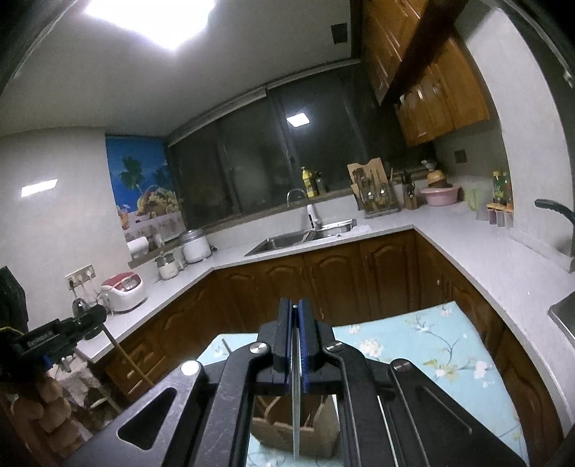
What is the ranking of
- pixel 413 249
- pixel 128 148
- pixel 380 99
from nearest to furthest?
pixel 413 249 < pixel 380 99 < pixel 128 148

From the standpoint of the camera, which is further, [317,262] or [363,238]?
[317,262]

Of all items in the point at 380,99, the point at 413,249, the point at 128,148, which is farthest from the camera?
the point at 128,148

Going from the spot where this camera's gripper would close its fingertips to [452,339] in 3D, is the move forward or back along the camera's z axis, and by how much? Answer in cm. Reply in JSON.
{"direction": "forward", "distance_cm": 24.7}

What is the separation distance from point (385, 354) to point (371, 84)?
1974 mm

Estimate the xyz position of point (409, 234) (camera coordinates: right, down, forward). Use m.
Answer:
(0.698, -0.071, 1.193)

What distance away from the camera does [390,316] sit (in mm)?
1382

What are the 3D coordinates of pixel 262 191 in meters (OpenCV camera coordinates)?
(-0.289, -0.536, 2.089)

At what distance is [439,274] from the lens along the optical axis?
840 mm

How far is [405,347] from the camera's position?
424mm

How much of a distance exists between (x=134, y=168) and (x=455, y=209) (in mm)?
2702

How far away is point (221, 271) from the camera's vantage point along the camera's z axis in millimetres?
1586

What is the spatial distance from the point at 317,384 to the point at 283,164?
2.070m

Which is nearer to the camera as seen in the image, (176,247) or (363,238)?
(363,238)

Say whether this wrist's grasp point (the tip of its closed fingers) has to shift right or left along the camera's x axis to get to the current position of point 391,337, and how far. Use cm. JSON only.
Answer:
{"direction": "right", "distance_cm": 24.4}

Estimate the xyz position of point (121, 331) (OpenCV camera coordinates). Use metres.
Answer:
(-0.858, 0.425, 0.807)

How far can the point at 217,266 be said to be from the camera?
1.578 m

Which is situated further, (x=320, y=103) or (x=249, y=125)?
(x=249, y=125)

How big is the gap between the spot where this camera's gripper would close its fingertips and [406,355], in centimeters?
42.7

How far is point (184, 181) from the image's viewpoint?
88.66 inches

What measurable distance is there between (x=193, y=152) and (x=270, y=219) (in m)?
1.230

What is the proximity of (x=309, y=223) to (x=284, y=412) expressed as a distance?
5.549 feet

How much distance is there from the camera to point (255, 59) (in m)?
1.251

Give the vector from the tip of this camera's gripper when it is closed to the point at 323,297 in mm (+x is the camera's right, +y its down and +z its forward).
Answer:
(213, 305, 1324)

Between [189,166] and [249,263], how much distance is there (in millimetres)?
1496

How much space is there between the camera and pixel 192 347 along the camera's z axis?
47.83 inches

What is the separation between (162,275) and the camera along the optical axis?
61.67 inches
